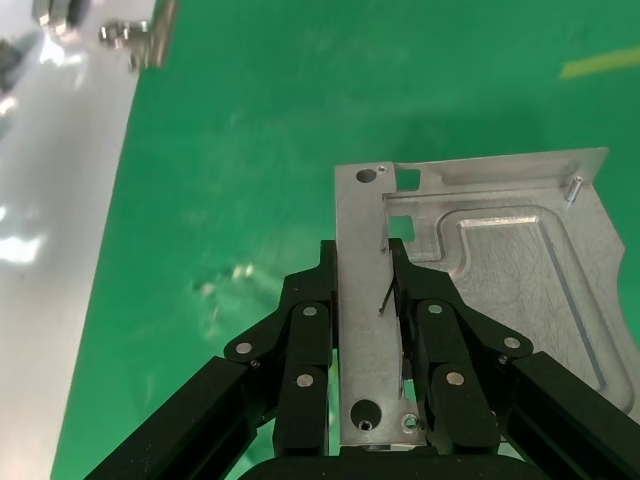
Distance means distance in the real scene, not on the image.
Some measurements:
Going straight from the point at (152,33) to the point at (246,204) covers 0.161 m.
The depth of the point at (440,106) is 0.210 m.
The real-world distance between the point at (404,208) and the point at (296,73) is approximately 0.116 m.
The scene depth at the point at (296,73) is 0.247 m.
